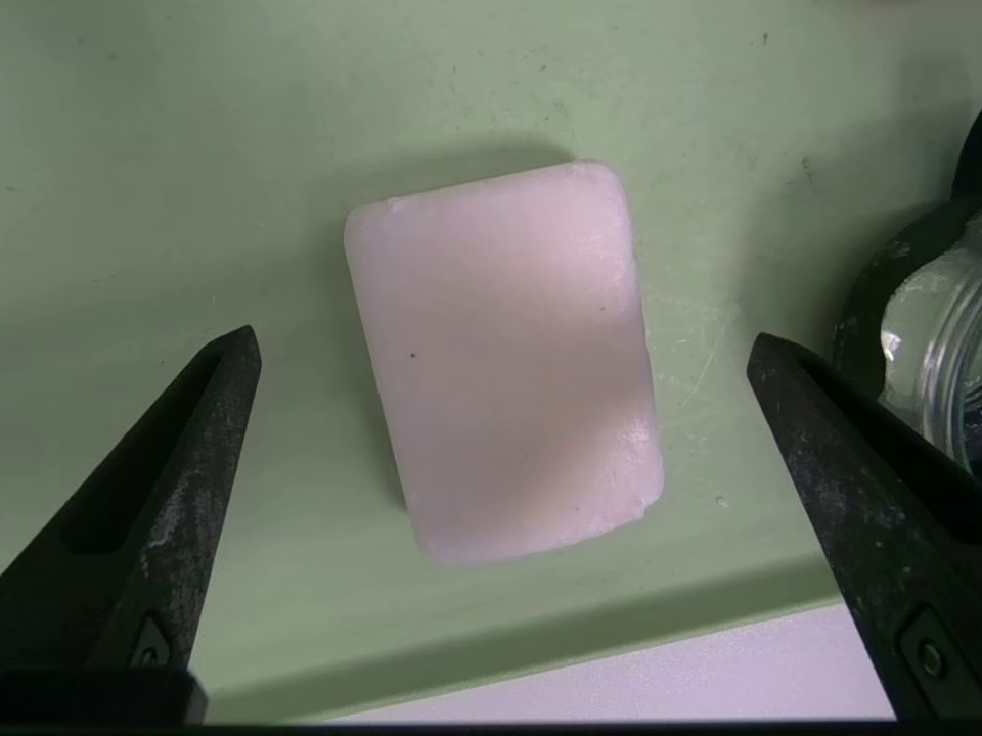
[request] I need the width of the pale pink soap bar near (491, 262). (in mm) Number only.
[reply] 58
[request] If you measured the pale pink soap bar near (491, 262) with a tape, what would you get along its longest side (mm)? Number only.
[reply] 83
[request] Please estimate how far the pale pink soap bar near (491, 262) lies from the green tray near (91, 165). (in mm) Number only.
[reply] 97
